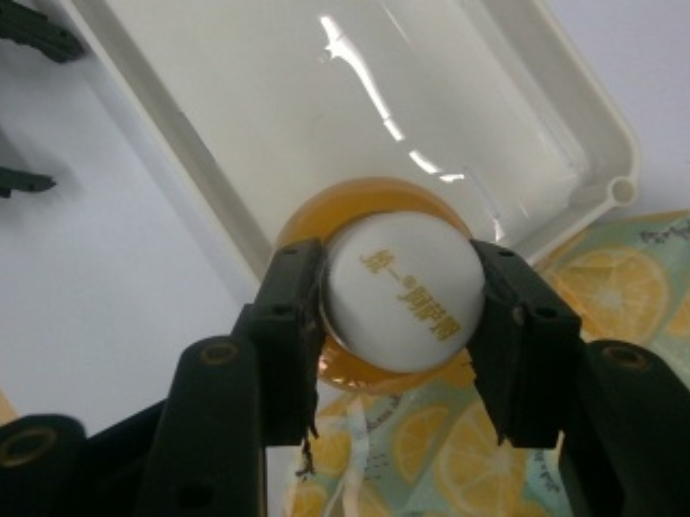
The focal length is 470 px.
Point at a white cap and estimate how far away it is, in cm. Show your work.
Position in the image: (402, 285)
Opposite edges: (404, 212), (404, 371)
Apparent span = 371 − 212 = 159 px
Real span ≈ 3.2 cm
Distance = focal length × real span / apparent span = 470 × 3.2 / 159 = 9.5 cm
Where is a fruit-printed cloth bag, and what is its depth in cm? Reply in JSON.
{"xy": [678, 285], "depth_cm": 21.1}
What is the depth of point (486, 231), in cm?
27.1
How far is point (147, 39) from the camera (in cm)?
26.2
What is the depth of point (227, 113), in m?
0.264
